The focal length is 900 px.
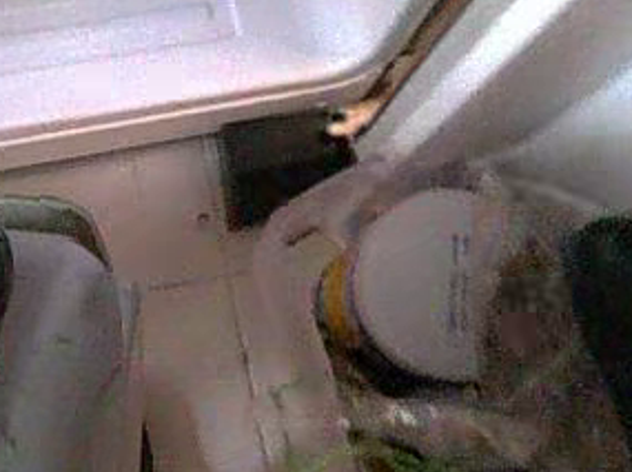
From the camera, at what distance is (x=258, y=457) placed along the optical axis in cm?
57.0

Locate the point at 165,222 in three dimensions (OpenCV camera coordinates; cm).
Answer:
(-9.9, -0.9, 57.5)

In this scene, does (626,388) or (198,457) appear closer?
(626,388)

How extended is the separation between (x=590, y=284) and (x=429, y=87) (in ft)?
0.945

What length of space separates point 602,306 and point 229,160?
47.0cm

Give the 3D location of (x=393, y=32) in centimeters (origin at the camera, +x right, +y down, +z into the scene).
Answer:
(3.5, -9.4, 41.0)

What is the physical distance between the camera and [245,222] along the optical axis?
0.571m

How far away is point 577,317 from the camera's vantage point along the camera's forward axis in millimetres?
105

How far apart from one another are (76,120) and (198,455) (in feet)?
0.721

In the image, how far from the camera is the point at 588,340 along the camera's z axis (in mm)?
103

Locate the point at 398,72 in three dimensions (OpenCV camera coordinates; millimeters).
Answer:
(38, -79, 427)

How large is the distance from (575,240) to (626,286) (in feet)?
0.038

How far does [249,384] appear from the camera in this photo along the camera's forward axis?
57.7 cm

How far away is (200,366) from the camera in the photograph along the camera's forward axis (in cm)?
57.1

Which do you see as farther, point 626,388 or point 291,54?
point 291,54

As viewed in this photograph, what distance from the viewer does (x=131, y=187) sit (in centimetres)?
57.4

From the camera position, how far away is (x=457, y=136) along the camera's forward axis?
0.403 m

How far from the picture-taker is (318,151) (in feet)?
1.790

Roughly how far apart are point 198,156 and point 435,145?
215 mm

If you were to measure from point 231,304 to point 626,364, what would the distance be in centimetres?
49.0
